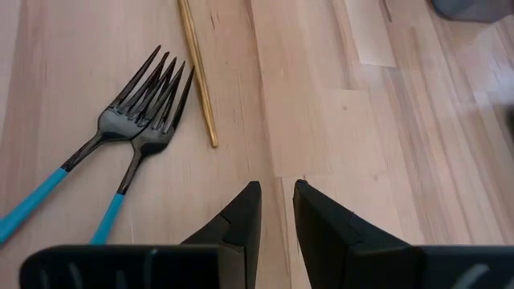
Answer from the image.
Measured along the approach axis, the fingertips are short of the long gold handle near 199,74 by 2.9 in.
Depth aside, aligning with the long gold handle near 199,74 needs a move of 1.8 in to the left and 1.6 in up.
